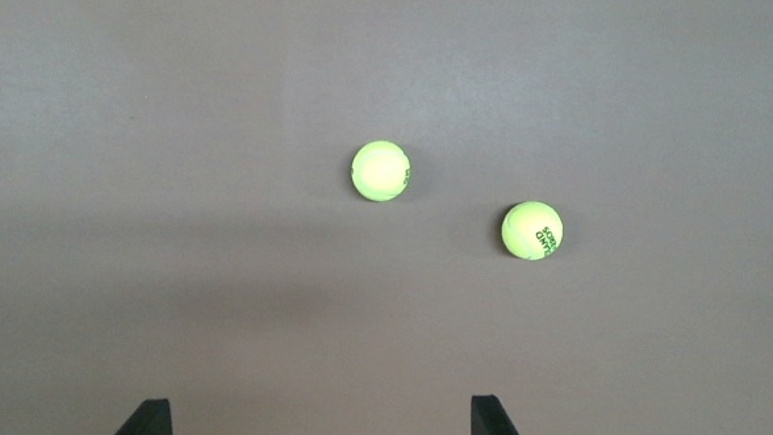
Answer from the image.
the yellow-green tennis ball at (380, 164) side relative to gripper (left/right): Right.
vertical error from the tool axis to the yellow-green tennis ball at (380, 164), wrist view: Up by 7.4 cm.
depth reading for the yellow-green tennis ball at (380, 164): 56.6 cm.
